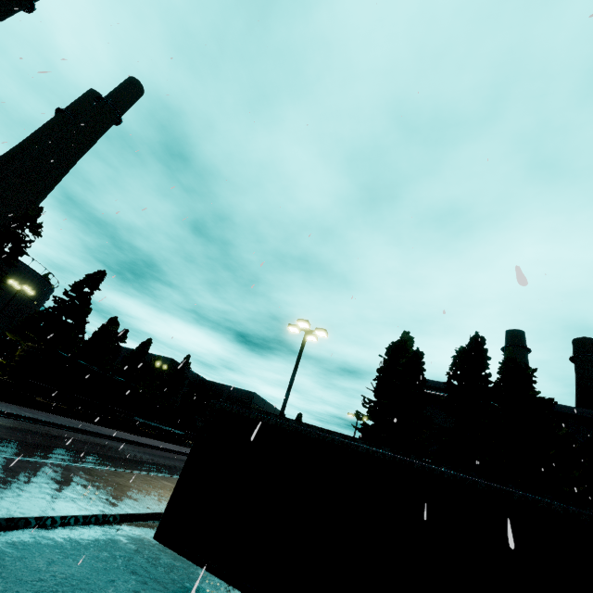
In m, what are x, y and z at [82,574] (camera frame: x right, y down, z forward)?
(-4.11, 5.35, 5.71)

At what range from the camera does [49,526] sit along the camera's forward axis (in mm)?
7164

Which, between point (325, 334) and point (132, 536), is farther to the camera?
point (325, 334)

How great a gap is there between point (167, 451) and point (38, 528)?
28.5 m

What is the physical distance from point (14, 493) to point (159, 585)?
4778 mm

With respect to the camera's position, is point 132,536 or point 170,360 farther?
point 170,360

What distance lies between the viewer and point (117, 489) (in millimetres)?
11172

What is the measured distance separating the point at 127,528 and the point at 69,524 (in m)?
1.61

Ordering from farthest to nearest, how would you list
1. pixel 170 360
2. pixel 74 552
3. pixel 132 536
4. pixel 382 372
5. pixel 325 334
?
pixel 170 360 → pixel 382 372 → pixel 325 334 → pixel 132 536 → pixel 74 552

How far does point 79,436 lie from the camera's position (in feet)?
71.5

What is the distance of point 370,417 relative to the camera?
76.9 feet

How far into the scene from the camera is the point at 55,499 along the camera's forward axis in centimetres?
821

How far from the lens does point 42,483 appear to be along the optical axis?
359 inches

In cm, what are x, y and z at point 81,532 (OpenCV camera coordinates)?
(-535, 586, 737)

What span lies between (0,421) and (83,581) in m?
18.2

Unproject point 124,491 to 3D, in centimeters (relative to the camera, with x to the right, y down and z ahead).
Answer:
(-653, 741, 1127)

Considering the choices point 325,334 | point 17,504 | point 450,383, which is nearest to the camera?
point 17,504

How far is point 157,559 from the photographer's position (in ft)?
24.1

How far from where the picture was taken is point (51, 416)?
25172 mm

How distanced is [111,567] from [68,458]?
11.2m

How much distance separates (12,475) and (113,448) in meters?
15.1

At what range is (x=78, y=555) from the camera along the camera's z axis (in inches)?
247
